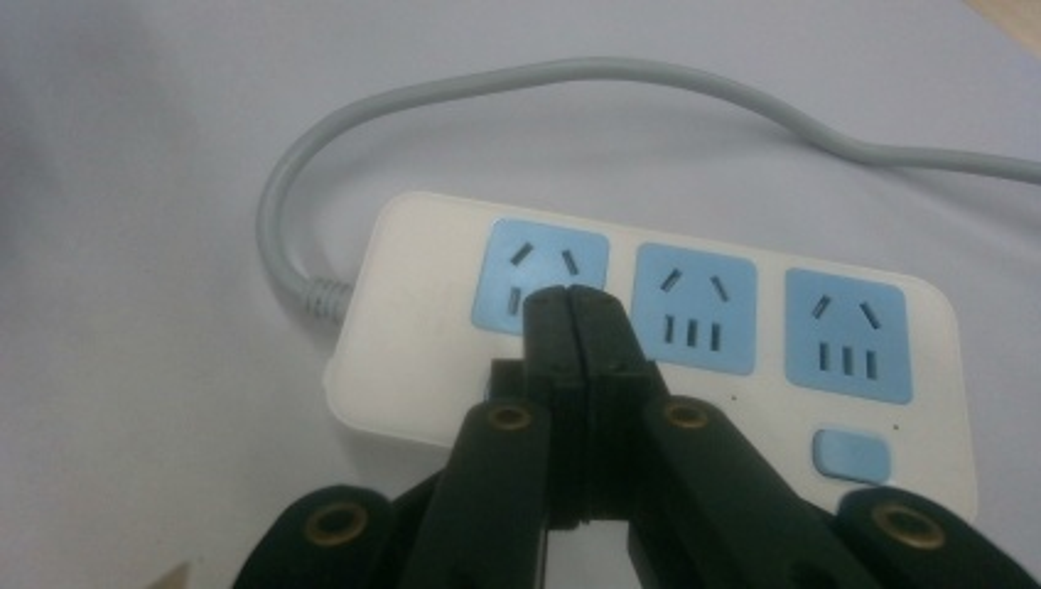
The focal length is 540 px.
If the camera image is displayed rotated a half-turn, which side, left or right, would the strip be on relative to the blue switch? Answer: right
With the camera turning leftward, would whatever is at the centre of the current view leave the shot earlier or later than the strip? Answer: later
